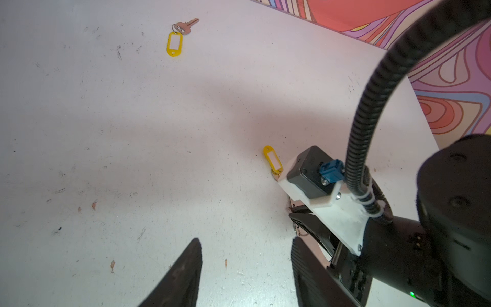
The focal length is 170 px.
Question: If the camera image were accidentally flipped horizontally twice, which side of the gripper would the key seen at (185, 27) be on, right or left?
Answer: left

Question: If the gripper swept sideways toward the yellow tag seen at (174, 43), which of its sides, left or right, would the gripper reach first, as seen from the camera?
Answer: right

